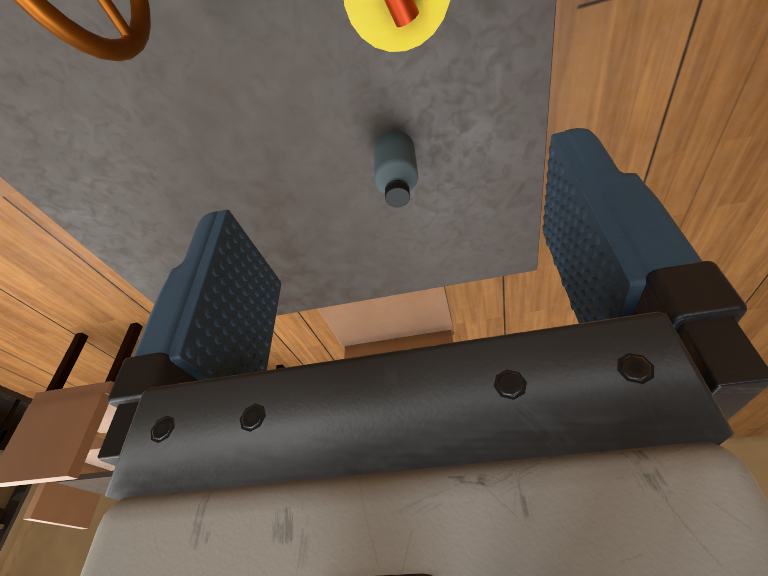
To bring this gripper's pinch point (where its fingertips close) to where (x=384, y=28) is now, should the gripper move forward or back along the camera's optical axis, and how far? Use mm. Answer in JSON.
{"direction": "forward", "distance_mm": 260}

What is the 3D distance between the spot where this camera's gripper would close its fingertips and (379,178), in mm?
551

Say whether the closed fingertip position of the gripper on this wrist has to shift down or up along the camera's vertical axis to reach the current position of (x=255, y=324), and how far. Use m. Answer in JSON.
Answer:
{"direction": "down", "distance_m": 0.033}

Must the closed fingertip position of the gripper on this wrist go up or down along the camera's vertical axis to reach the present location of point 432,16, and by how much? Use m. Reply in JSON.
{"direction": "up", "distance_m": 0.238}

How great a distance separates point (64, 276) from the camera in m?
2.09

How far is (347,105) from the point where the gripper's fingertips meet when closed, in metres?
0.61

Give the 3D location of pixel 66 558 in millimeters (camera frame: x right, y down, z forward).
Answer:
(-3691, 3145, 4653)

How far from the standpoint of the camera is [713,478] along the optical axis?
1.87 inches

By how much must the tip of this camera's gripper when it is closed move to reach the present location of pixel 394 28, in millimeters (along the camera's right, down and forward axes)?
(7, -231, 260)

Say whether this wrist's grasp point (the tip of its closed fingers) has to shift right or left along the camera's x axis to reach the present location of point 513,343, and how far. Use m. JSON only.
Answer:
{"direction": "right", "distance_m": 0.018}

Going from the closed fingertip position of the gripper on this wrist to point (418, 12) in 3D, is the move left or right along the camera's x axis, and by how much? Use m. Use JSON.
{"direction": "right", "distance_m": 0.029}

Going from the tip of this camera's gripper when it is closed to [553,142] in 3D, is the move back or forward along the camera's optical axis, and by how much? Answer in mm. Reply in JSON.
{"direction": "back", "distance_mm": 24}

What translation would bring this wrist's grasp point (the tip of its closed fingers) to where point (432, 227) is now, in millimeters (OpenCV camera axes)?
(104, -112, 753)

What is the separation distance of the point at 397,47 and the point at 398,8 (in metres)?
0.05

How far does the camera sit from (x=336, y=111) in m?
0.67

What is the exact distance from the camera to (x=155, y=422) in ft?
0.24

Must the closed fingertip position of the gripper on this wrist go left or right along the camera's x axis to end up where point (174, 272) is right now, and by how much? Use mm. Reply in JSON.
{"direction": "left", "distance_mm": 60}

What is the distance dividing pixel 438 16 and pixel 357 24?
78mm

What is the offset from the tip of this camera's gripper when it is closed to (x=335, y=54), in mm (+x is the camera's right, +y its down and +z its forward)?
(-76, -329, 471)

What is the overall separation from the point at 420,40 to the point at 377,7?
51mm
